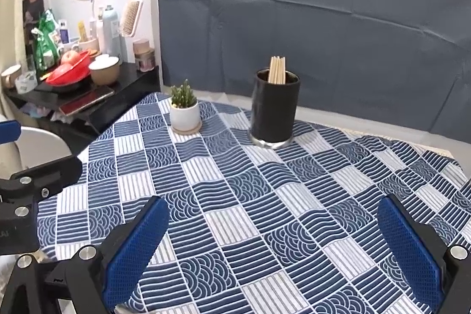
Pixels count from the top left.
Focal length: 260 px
I'm curious how wide the black cylindrical holder is. Report lengths in millimetres. 101 millimeters
Teleop here, how wide is the small potted cactus so I can set the jaws, in millimetres? 72 millimeters
